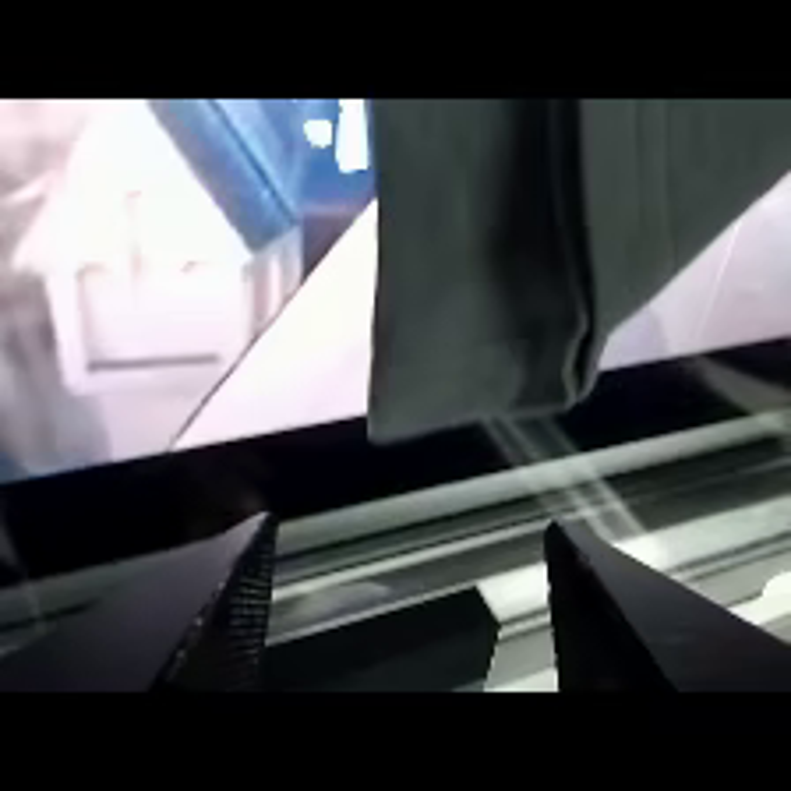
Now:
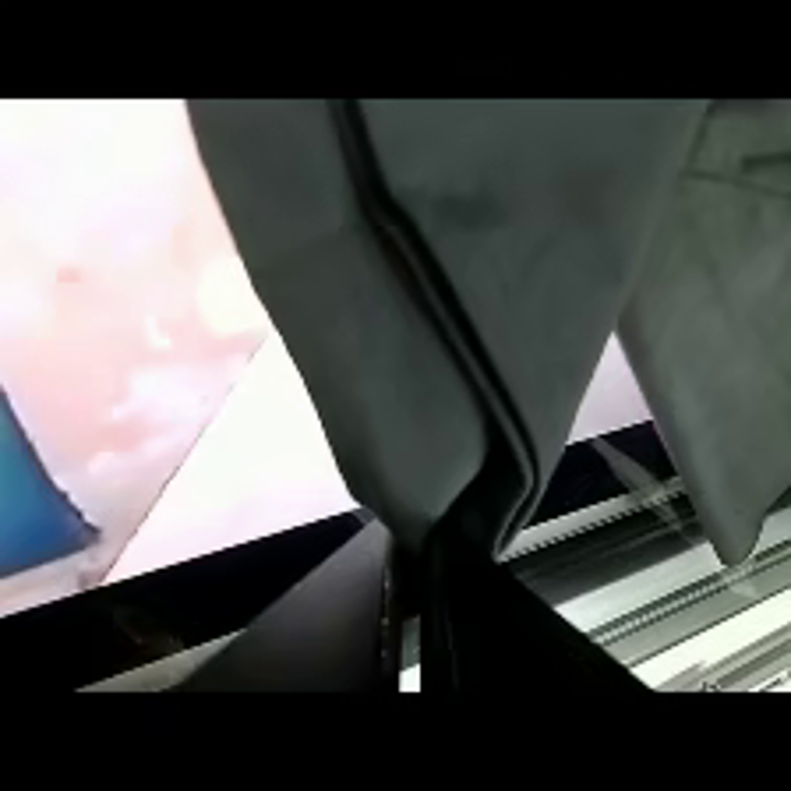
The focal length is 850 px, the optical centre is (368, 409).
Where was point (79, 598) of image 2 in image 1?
[179, 455]
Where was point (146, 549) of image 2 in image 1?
[254, 409]
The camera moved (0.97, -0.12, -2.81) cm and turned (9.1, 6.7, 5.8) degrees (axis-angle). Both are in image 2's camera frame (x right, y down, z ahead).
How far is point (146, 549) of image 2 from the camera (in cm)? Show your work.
Match in image 1: (254, 409)
Lens distortion: small
Without the rotation = (254, 409) rotated by (-9.1, -6.7, -5.8) degrees = (156, 564)
Disparity in y = 564 − 549 = 15 px
Pixels from centre = 564 − 409 = 155 px
Depth = (focal length × move down − pixels from centre × move ahead) / disparity = (850 × (-0.12) − 155 × (-2.81)) / 15 = (-102 − (-435.55)) / 15 = 333.55 / 15 = 22.2 cm
